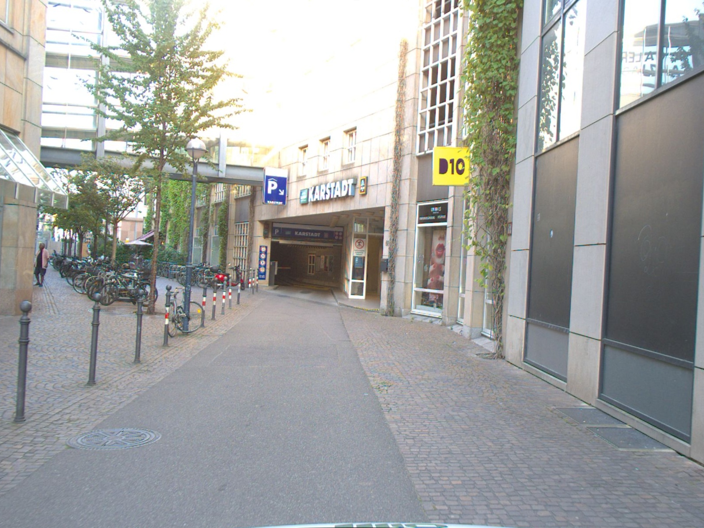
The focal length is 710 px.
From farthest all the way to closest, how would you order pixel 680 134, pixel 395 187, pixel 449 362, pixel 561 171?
pixel 395 187 > pixel 449 362 > pixel 561 171 > pixel 680 134

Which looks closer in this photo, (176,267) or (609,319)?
(609,319)

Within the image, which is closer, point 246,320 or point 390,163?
point 246,320

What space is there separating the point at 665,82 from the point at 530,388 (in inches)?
155

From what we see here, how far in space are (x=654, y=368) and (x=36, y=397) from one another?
629 centimetres

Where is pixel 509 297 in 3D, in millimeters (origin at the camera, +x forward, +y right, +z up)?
(12160, 2702, -548)

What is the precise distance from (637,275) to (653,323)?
0.57 meters

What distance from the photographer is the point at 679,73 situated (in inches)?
253

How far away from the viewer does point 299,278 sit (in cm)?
4410

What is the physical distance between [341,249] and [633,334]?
31.4m

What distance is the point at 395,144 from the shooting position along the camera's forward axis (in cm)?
2178

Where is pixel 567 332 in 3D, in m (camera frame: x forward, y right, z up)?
(9.05, 2.75, -0.84)

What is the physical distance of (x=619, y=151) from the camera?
7595 millimetres

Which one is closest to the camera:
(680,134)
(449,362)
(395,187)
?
(680,134)

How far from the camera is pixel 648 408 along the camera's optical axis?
6.75 m

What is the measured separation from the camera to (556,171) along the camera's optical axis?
9.74m

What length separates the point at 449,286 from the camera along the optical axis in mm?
18442

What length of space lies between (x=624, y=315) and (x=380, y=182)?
635 inches

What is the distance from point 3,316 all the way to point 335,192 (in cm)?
1295

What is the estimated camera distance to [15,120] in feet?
50.4

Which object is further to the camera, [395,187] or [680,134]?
[395,187]

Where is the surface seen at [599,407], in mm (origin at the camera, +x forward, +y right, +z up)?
(7756, 2702, -1493)

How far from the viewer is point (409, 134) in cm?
2135
